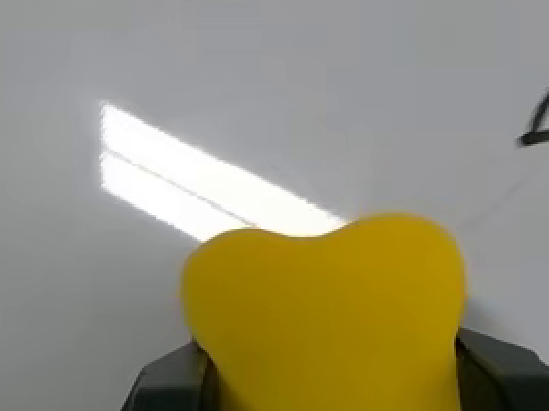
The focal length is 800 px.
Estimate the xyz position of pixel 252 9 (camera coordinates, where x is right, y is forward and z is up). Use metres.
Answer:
(-0.004, 0.138, 0.032)

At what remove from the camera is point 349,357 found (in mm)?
91

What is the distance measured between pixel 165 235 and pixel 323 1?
0.151ft

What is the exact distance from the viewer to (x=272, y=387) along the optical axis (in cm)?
9.1

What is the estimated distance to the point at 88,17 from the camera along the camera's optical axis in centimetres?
14.4

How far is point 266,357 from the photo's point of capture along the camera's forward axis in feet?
0.30

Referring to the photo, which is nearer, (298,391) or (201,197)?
(298,391)

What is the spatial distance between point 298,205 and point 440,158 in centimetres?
2.3

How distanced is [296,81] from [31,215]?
4.9 centimetres

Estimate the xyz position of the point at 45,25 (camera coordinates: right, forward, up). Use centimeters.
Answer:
(-4.1, 14.5, 3.2)

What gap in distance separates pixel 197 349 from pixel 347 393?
0.73 inches

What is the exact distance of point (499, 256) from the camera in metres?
0.12

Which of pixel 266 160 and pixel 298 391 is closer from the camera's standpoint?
pixel 298 391

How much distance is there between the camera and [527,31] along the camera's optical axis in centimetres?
12.6

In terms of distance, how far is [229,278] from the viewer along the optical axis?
0.309 feet

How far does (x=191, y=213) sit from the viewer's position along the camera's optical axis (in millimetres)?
129

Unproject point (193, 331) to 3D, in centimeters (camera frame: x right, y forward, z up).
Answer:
(-0.9, 9.3, -1.5)

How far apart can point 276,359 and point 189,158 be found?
50mm

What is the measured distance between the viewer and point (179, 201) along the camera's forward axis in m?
0.13

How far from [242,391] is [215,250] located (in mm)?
17
